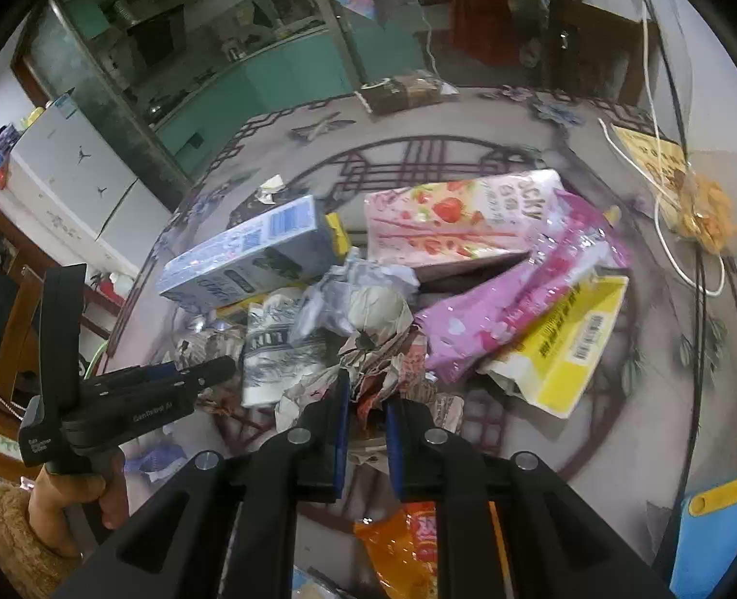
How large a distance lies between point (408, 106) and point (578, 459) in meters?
0.49

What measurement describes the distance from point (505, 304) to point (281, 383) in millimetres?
158

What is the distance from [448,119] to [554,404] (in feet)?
1.27

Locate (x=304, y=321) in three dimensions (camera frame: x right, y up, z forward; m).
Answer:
(-0.044, -0.015, 0.200)

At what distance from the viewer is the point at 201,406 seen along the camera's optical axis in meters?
0.21

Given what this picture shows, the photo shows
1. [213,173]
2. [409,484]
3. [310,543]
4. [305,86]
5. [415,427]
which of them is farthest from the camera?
[305,86]

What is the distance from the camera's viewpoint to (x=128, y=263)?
1326mm

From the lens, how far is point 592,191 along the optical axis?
0.24 meters

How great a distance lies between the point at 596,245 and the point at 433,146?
25.4 centimetres

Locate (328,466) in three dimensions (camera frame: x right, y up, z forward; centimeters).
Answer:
(-1.1, -4.4, 6.9)

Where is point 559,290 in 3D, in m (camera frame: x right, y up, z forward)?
(0.110, 0.006, 0.146)

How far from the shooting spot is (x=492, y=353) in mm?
171

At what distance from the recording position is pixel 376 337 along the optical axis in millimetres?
123

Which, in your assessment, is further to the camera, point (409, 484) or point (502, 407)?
point (502, 407)

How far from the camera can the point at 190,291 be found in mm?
206

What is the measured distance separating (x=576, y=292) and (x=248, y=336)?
0.780 ft

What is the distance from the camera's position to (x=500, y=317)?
0.17 m

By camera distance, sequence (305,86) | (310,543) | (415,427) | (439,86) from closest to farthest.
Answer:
(415,427)
(310,543)
(439,86)
(305,86)

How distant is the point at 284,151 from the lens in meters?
0.43

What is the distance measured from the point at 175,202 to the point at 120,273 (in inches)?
24.34

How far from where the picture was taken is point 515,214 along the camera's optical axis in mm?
186

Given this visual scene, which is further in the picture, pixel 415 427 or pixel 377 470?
pixel 377 470

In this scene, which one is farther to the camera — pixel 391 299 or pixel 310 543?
pixel 310 543
